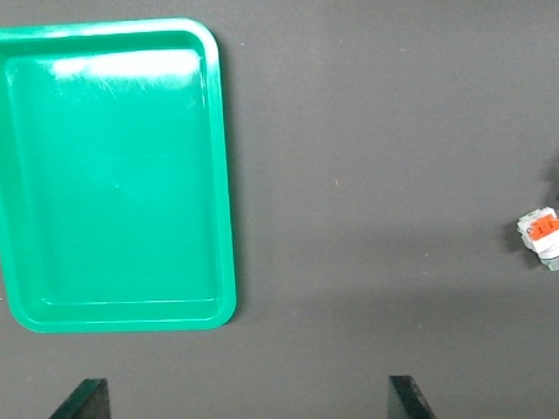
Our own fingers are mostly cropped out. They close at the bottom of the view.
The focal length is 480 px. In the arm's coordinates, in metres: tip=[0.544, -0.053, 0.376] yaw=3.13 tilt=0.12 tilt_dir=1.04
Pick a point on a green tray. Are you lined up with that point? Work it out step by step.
Green tray: at (106, 174)
Where the gripper would land: (290, 220)
Error right in the image ≈ -0.205 m
Error up in the image ≈ 0.056 m
Image right, in the arm's axes = (cos(yaw), sin(yaw)) = (cos(3.13), sin(3.13)) = (-1.000, 0.012)
Image up, in the arm's axes = (-sin(yaw), cos(yaw)) = (-0.012, -1.000)
Move = error right · image right + error up · image up = -0.205 · (-1.000, 0.012) + 0.056 · (-0.012, -1.000) = (0.204, -0.058) m
Target = tip + move = (0.544, -0.053) + (0.204, -0.058) = (0.748, -0.111) m
Length of the move = √(0.204² + (-0.058)²) = 0.212 m
Lined up (within 0.02 m)? 0.212 ≥ 0.02, so no
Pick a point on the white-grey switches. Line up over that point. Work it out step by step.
White-grey switches: at (544, 237)
Where the gripper would land: (290, 220)
Error right in the image ≈ 0.269 m
Error up in the image ≈ -0.017 m
Image right, in the arm's axes = (cos(yaw), sin(yaw)) = (cos(3.13), sin(3.13)) = (-1.000, 0.012)
Image up, in the arm's axes = (-sin(yaw), cos(yaw)) = (-0.012, -1.000)
Move = error right · image right + error up · image up = 0.269 · (-1.000, 0.012) + (-0.017) · (-0.012, -1.000) = (-0.269, 0.020) m
Target = tip + move = (0.544, -0.053) + (-0.269, 0.020) = (0.275, -0.033) m
Length of the move = √((-0.269)² + 0.020²) = 0.270 m
Lined up already (within 0.02 m)? 0.270 ≥ 0.02, so no
